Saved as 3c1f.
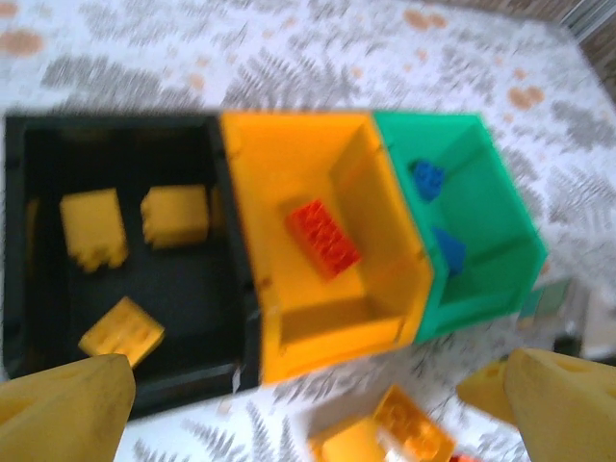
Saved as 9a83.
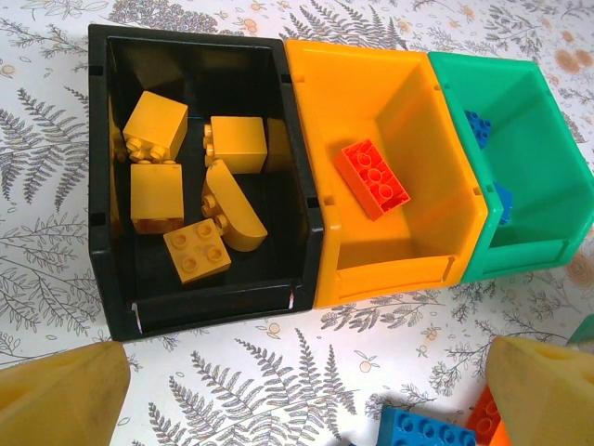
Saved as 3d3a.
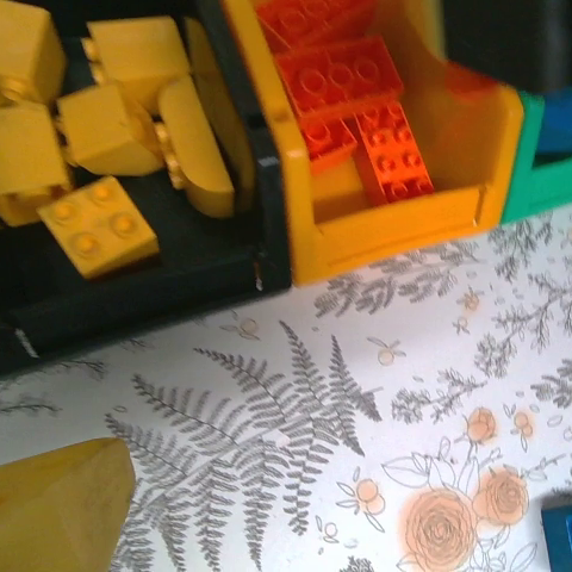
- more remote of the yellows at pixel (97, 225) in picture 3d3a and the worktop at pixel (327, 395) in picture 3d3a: The worktop
